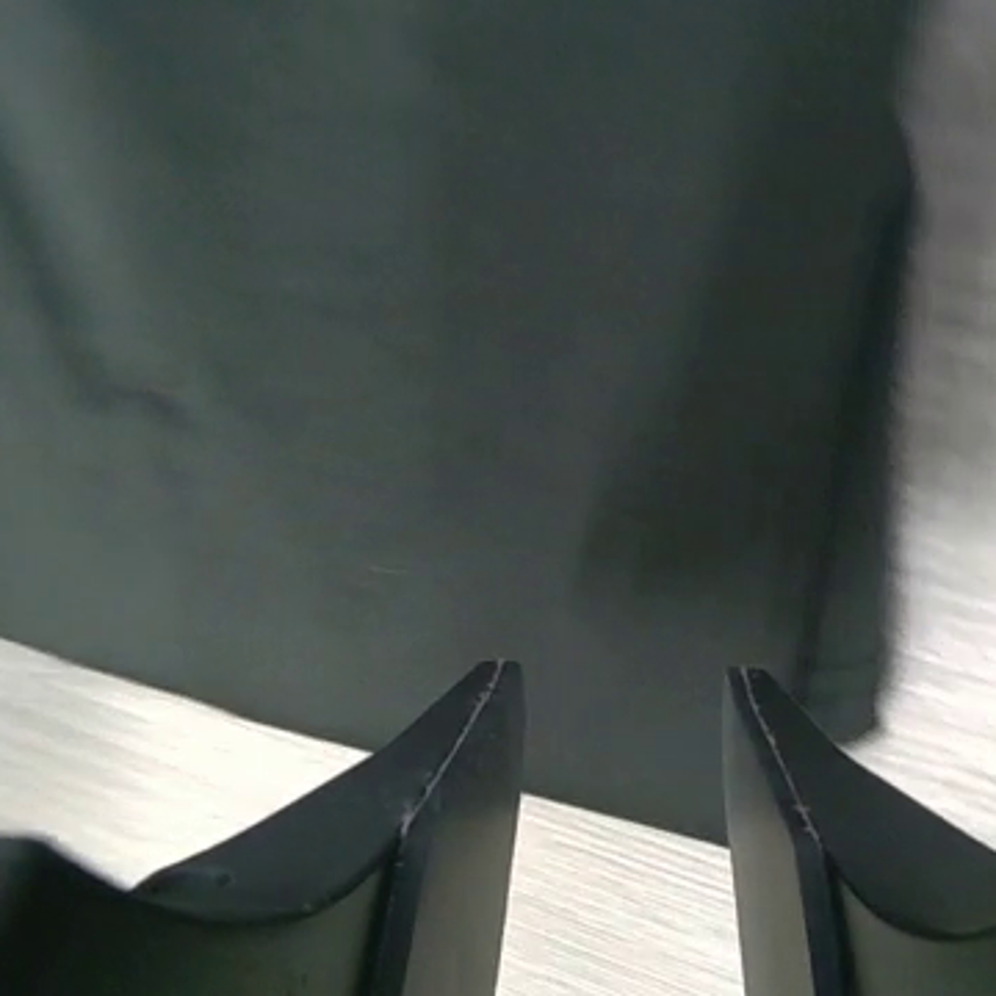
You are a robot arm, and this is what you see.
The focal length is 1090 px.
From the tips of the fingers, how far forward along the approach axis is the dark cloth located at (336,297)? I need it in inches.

2.9

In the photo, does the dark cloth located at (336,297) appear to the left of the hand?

Yes

